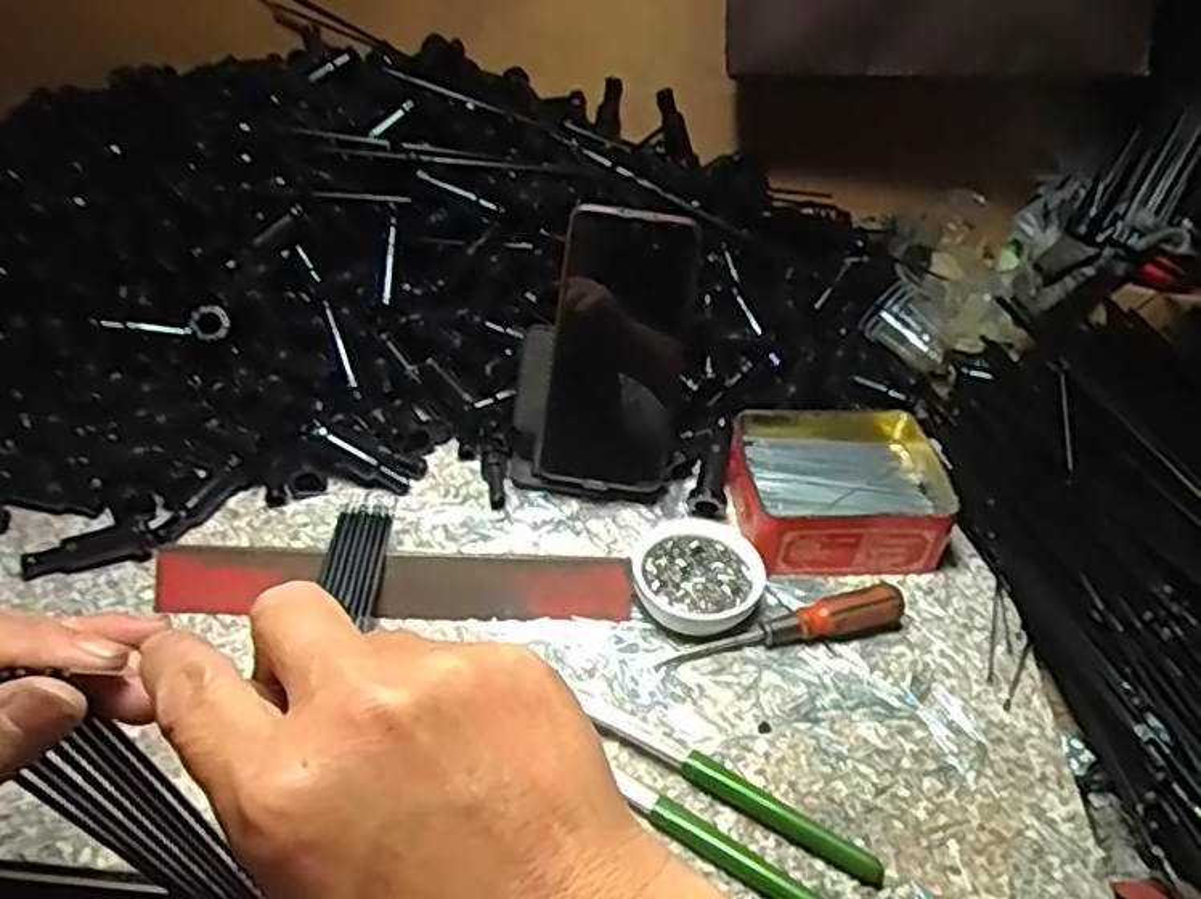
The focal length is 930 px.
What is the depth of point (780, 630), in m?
0.503
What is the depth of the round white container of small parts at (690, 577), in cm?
53.5
